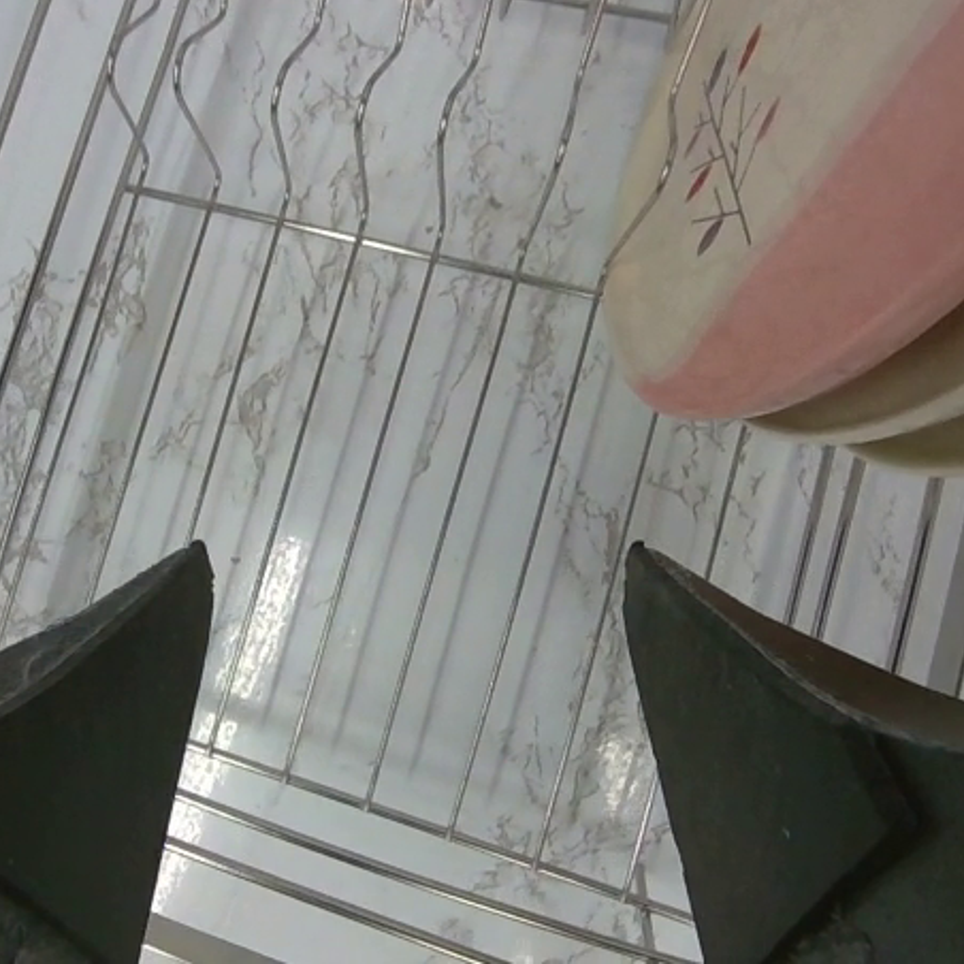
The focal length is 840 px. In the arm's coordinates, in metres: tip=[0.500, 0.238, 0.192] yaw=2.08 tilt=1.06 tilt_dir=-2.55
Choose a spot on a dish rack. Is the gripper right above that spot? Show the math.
Dish rack: pixel (291, 333)
Spot straight below the gripper: (482, 591)
Offset right in the picture ≈ -0.075 m
Offset up in the picture ≈ 0.103 m
Picture right, in the arm's axes = (cos(yaw), sin(yaw)) = (cos(2.08), sin(2.08)) = (-0.487, 0.873)
Picture up, in the arm's axes = (-sin(yaw), cos(yaw)) = (-0.873, -0.487)
Move = offset right × picture right + offset up × picture up = -0.075 × (-0.487, 0.873) + 0.103 × (-0.873, -0.487) = (-0.053, -0.116) m
Target = tip + move = (0.500, 0.238) + (-0.053, -0.116) = (0.447, 0.122) m
Distance to move = √((-0.053)² + (-0.116)²) = 0.128 m
Lined up (within 0.02 m)? 0.128 ≥ 0.02, so no
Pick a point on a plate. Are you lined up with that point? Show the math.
Plate: pixel (892, 109)
Spot straight below the gripper: (482, 591)
Offset right in the picture ≈ 0.098 m
Offset up in the picture ≈ 0.095 m
Picture right, in the arm's axes = (cos(yaw), sin(yaw)) = (cos(2.08), sin(2.08)) = (-0.487, 0.873)
Picture up, in the arm's axes = (-sin(yaw), cos(yaw)) = (-0.873, -0.487)
Move = offset right × picture right + offset up × picture up = 0.098 × (-0.487, 0.873) + 0.095 × (-0.873, -0.487) = (-0.131, 0.039) m
Target = tip + move = (0.500, 0.238) + (-0.131, 0.039) = (0.369, 0.277) m
Distance to move = √((-0.131)² + 0.039²) = 0.137 m
Lined up (within 0.02 m)? 0.137 ≥ 0.02, so no
